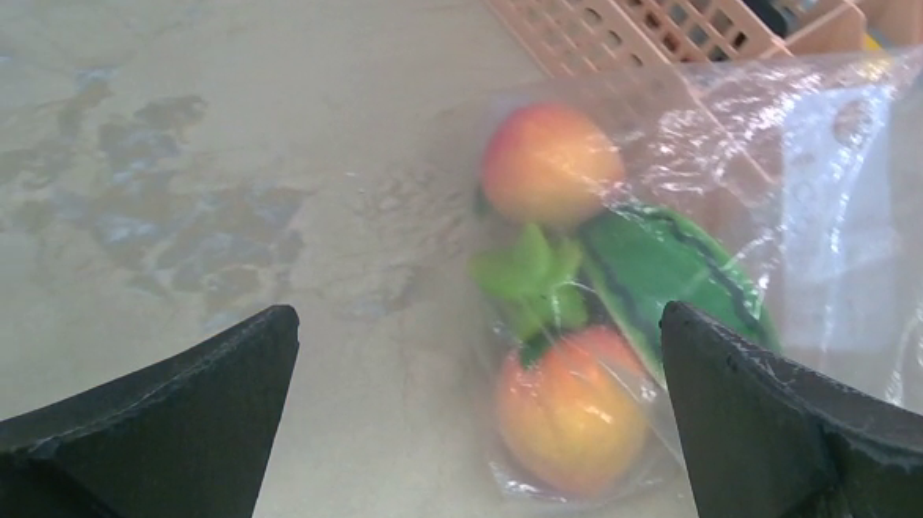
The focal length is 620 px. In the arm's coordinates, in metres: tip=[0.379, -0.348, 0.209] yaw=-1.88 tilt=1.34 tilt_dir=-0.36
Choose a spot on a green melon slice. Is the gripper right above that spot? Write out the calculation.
Green melon slice: at (670, 279)
Going straight down, the gripper lands at: (414, 437)
Offset right in the image ≈ 0.110 m
Offset up in the image ≈ 0.063 m
Image right, in the arm's axes = (cos(yaw), sin(yaw)) = (cos(-1.88), sin(-1.88)) = (-0.304, -0.953)
Image up, in the arm's axes = (-sin(yaw), cos(yaw)) = (0.953, -0.304)
Move = offset right × image right + offset up × image up = 0.110 × (-0.304, -0.953) + 0.063 × (0.953, -0.304) = (0.027, -0.124) m
Target = tip + move = (0.379, -0.348) + (0.027, -0.124) = (0.406, -0.472) m
Length of the move = √(0.027² + (-0.124)²) = 0.127 m
Lined up (within 0.02 m)? 0.127 ≥ 0.02, so no
